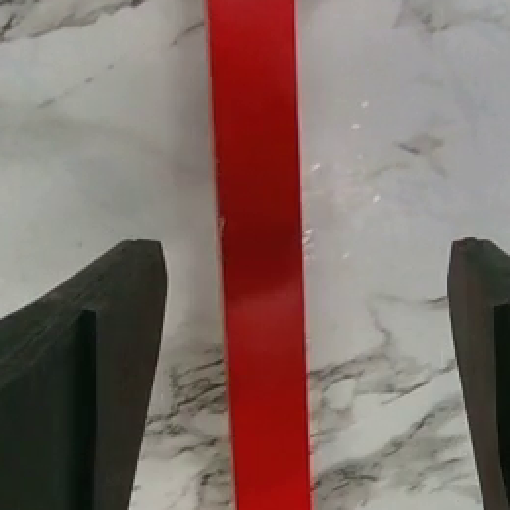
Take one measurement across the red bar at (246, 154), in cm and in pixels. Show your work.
Real size ≈ 1.9 cm
Edges: (216, 156), (298, 153)
Size in pixels = √((298 − 216)² + (156 − 153)²) = 82 px
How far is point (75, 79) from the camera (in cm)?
19.1
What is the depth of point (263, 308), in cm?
18.8
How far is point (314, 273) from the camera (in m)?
0.22
